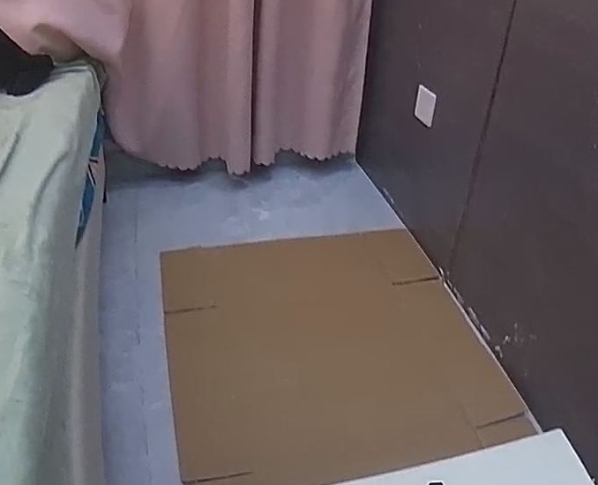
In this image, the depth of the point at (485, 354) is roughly 112 cm.
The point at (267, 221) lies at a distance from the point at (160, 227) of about 30 cm.
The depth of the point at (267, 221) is 152 cm.
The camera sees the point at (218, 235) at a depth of 147 cm.
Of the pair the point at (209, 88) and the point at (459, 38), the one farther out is the point at (209, 88).
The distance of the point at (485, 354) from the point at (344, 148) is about 89 cm.
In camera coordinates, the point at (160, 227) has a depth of 149 cm.
